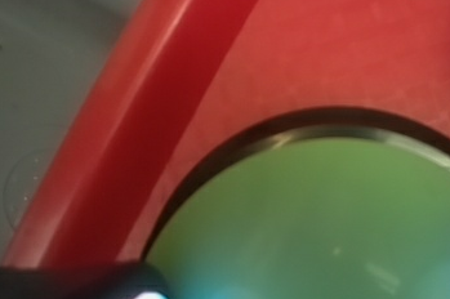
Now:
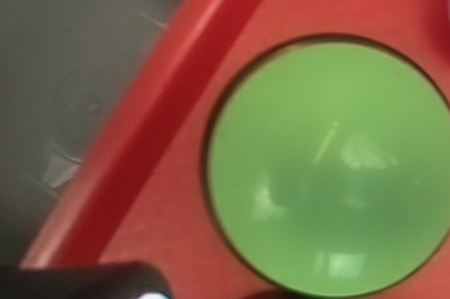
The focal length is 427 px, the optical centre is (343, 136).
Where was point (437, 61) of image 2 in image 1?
out of view
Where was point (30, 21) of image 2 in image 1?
out of view
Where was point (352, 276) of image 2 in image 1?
out of view
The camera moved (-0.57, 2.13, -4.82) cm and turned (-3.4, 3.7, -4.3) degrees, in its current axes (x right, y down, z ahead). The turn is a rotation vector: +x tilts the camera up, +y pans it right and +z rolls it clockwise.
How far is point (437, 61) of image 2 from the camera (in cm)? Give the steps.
Match in image 1: out of view, so can't triangulate
Depth by eye ≈ 14.7 cm
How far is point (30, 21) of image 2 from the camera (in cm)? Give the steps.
Match in image 1: out of view, so can't triangulate
Depth by eye ≈ 20.4 cm
